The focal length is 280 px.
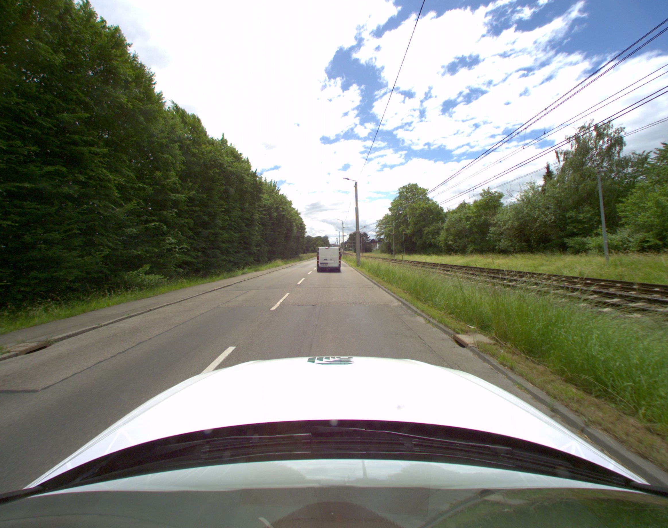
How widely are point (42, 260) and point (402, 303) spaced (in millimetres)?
11819

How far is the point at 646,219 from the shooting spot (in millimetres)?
20736

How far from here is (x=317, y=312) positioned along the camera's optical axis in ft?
24.1

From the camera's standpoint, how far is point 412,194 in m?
70.5

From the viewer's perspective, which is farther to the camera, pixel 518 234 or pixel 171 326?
pixel 518 234

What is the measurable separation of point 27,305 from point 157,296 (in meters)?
3.64

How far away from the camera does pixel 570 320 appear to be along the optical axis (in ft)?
13.3

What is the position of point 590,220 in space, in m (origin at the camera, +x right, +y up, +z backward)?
(25.52, 4.33, -28.21)

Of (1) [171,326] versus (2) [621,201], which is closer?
(1) [171,326]

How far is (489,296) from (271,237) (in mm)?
37949

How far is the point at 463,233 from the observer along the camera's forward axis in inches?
1912

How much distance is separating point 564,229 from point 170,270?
124 feet

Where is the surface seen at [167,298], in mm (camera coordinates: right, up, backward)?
(-6292, -1265, -10362)

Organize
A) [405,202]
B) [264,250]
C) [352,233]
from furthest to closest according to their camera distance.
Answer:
[405,202] → [352,233] → [264,250]

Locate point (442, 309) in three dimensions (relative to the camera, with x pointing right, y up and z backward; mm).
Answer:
(2628, -1079, -6911)

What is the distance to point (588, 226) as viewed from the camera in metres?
27.7

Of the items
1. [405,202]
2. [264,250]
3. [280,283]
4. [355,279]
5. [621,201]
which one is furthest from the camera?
[405,202]

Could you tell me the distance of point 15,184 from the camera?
8346 millimetres

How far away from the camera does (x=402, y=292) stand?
10.1 m

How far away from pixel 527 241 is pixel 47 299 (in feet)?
144

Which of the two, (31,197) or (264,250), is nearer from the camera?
(31,197)

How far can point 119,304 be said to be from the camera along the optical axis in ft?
30.1

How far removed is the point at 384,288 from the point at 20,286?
12.2 m
